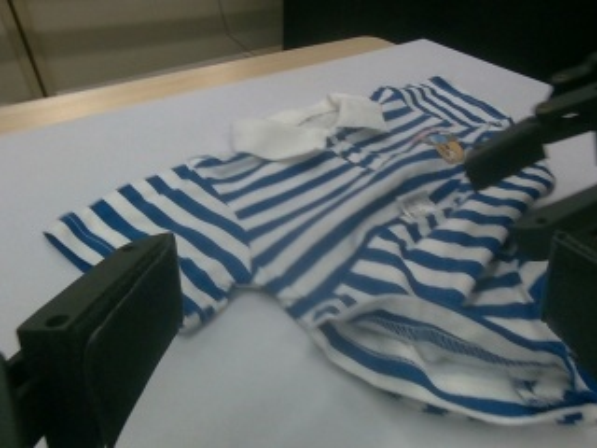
Prompt: For this image, is the camera closer to point [137, 112] or not, when compared with point [2, 219]?
[A] No
[B] Yes
Response: A

Prompt: For this image, is the camera closer to point [379, 107] or not, when compared with the shirt seen at [318, 224]?
[A] Yes
[B] No
Response: B

Prompt: For this image, is the camera closer to point [458, 131] or not, when compared with point [484, 238]?
[A] Yes
[B] No
Response: B

Prompt: For this image, is the camera closer to point [144, 202] or not, when compared with point [370, 116]?
[A] No
[B] Yes
Response: B

